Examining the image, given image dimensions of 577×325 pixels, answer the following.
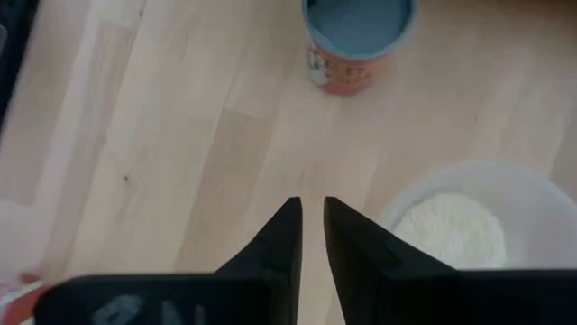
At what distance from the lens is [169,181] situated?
0.839 ft

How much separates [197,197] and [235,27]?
0.150 m

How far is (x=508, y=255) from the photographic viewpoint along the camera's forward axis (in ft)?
0.775

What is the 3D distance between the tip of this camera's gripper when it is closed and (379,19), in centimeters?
11.9

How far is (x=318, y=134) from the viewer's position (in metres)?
0.249

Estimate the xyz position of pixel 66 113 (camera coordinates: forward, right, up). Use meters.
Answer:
(0.258, -0.200, 0.044)

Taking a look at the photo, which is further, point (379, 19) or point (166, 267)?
point (166, 267)

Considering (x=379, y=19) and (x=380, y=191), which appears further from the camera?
(x=380, y=191)

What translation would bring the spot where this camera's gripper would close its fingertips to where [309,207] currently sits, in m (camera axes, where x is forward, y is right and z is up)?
(0.143, 0.007, -0.020)

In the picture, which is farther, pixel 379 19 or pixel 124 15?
pixel 124 15

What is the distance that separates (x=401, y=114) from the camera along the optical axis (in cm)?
24.6

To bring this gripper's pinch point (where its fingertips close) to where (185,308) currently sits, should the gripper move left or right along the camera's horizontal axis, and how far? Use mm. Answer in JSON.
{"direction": "left", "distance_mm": 23}

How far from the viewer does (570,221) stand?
20.1 cm

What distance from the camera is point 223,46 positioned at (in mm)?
250

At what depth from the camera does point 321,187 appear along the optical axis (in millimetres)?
251

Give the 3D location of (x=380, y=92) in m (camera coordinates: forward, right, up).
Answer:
(0.246, 0.077, 0.059)

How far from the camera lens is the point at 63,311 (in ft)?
0.112

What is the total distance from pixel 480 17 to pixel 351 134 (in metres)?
0.145

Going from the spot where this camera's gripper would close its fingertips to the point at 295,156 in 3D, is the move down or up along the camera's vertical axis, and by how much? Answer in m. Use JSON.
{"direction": "up", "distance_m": 0.024}

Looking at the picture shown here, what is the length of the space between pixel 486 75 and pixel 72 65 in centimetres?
35.9

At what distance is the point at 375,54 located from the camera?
161 mm

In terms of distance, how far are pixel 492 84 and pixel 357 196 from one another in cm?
14.7

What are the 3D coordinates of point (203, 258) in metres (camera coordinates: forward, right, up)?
(0.257, -0.076, -0.085)

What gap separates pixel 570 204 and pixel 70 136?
15.64 inches

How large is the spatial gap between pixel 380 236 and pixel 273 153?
0.184m
